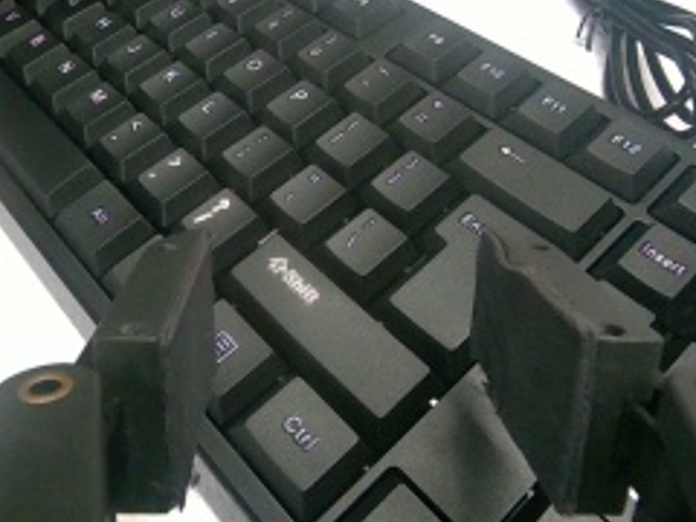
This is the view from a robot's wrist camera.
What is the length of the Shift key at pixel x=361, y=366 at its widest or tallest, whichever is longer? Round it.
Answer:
Somewhere around 5 cm.
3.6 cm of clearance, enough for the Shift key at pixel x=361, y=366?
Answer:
Yes.
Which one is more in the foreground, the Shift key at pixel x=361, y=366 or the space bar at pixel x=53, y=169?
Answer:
The Shift key.
